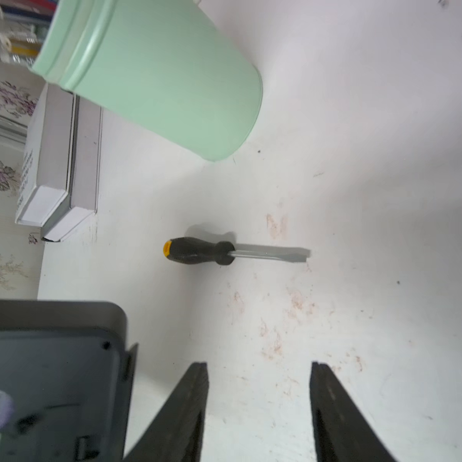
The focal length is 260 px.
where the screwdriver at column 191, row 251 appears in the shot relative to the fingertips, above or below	above
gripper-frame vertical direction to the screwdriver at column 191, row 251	down
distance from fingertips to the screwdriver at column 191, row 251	16.4 cm
